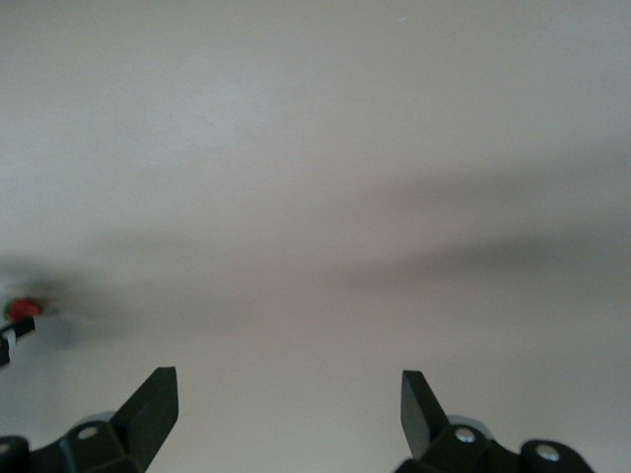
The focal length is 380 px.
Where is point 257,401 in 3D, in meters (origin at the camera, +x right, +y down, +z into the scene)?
(-0.076, 0.207, 0.482)

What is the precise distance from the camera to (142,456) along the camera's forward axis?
0.119 m

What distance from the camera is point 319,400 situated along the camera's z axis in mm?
468

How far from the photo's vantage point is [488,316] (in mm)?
412

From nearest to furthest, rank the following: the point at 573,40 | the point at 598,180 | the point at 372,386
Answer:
1. the point at 573,40
2. the point at 598,180
3. the point at 372,386

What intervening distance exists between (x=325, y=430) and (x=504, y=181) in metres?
0.360

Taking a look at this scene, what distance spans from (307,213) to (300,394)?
0.228 metres

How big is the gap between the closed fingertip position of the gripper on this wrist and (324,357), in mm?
300

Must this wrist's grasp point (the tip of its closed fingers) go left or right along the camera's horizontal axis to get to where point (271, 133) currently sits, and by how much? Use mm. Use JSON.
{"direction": "left", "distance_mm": 37}

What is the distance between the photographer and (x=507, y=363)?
1.384ft

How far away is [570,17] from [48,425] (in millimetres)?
794

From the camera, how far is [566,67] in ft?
1.120

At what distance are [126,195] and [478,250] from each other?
393 mm

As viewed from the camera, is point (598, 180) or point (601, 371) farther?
point (601, 371)

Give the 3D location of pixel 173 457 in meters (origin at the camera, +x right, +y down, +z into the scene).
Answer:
(-0.202, 0.306, 0.526)

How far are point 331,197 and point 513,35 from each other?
222mm

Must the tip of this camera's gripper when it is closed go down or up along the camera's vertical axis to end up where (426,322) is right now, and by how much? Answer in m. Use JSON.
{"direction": "down", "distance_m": 0.034}

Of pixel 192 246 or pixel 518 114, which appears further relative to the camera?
pixel 192 246

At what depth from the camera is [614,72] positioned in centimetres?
33.7

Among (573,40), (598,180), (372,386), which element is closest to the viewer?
(573,40)

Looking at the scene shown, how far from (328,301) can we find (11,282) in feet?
1.360

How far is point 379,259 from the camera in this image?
0.412 m

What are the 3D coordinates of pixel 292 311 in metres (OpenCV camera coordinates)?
(-0.030, 0.086, 0.443)

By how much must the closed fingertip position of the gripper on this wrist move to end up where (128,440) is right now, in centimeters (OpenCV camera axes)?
(-4.6, 0.1, -5.1)

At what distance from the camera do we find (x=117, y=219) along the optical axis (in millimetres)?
444

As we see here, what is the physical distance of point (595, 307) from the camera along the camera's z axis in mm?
392
